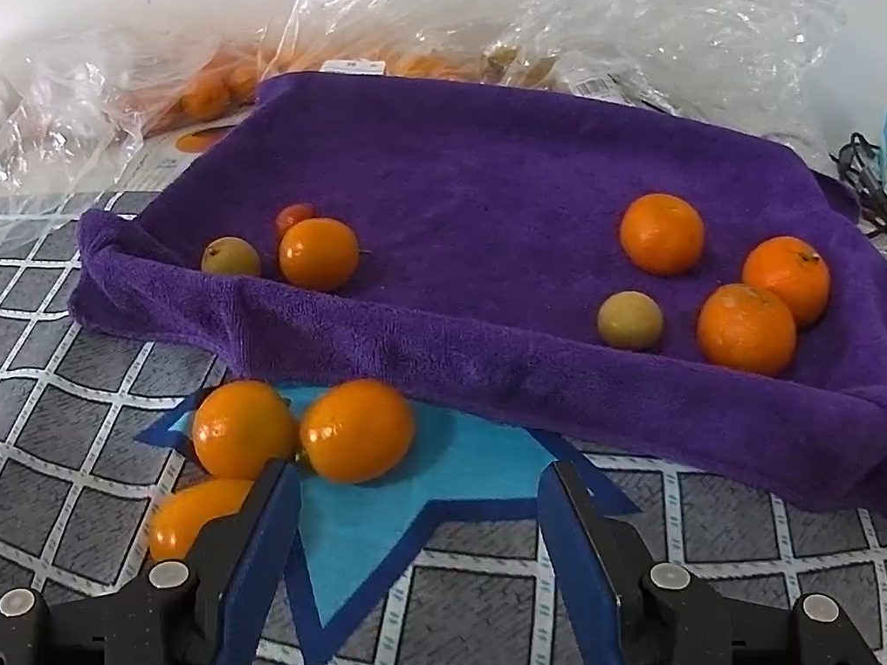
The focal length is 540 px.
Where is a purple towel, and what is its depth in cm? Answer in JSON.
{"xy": [484, 202], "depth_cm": 27.1}
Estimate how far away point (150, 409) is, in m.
0.19
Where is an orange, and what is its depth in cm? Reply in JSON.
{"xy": [357, 431], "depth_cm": 15.9}
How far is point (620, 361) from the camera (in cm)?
15.6
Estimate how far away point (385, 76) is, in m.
0.33
